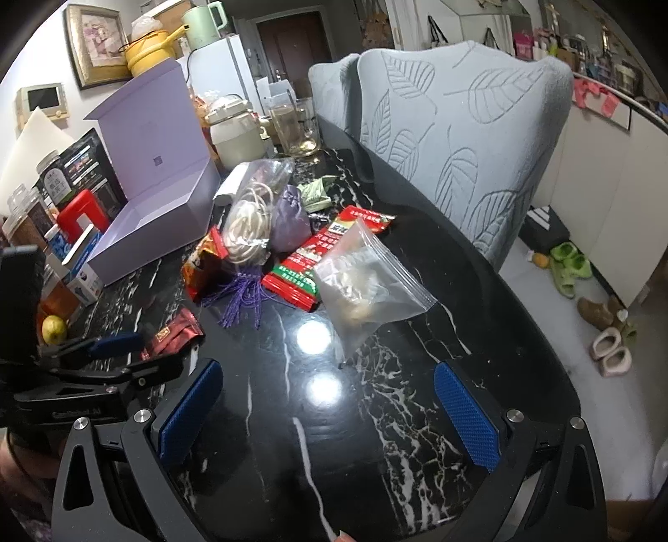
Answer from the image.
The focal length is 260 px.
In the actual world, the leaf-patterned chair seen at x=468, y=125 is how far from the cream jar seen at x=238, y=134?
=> My estimate is 390 mm.
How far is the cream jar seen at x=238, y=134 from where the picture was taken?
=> Looks like 404 mm.
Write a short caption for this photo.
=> A gripper reaches over a glossy black marbled table cluttered with packets, bags and an open box.
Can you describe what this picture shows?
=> A wide-angle view from a gripper shows a dark marbled table with snack packets, a clear plastic bag, a purple pouch, an open lavender box and jars, with leaf-patterned chairs beside it and shoes on the floor to the right.
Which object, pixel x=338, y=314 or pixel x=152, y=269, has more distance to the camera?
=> Pixel x=152, y=269 lies farther out.
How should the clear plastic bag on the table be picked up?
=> Pinch it gently by a loose edge of the plastic and lift slowly, so the contents aren't squeezed.
